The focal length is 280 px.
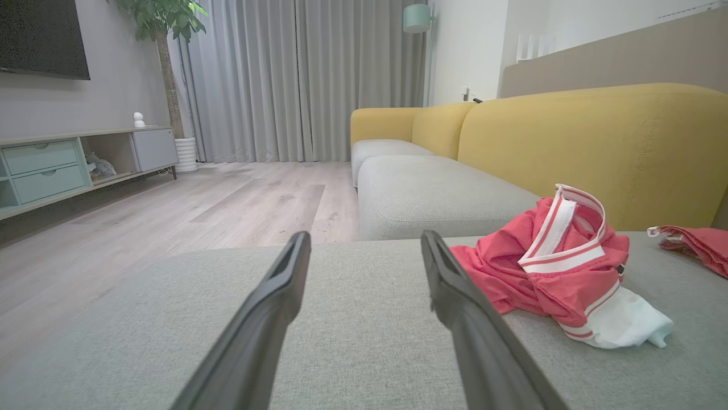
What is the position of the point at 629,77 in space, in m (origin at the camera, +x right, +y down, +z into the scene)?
(0.917, -0.482, 0.911)

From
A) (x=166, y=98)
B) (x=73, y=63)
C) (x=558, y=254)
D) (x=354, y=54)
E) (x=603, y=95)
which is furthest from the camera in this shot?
(x=354, y=54)

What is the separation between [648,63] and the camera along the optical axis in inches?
33.02

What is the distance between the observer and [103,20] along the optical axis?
6.972 ft

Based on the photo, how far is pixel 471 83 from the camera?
7.018ft

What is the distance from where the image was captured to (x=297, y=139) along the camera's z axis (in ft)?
11.88

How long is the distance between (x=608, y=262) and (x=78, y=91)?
3.01m

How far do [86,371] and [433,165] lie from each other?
3.982 feet

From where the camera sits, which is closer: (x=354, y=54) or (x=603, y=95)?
(x=603, y=95)

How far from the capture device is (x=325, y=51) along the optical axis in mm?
3317

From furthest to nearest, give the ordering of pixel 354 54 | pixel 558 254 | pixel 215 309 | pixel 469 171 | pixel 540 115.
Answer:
pixel 354 54 > pixel 469 171 > pixel 540 115 > pixel 215 309 > pixel 558 254

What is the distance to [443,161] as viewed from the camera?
141.9 centimetres

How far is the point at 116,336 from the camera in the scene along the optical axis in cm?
27.4

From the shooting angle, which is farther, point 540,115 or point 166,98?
point 166,98

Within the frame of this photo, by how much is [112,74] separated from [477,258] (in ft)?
10.54

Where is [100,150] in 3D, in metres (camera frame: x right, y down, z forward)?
(-2.050, -0.523, 2.084)

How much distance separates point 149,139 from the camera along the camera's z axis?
225.6 centimetres

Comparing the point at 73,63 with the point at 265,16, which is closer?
the point at 73,63

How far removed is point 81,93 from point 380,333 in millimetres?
2882

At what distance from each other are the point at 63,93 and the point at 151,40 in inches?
51.27

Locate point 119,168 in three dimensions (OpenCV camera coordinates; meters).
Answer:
(-1.934, -0.383, 2.136)

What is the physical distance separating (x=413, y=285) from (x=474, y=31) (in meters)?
2.42

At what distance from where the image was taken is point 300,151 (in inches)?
144.47
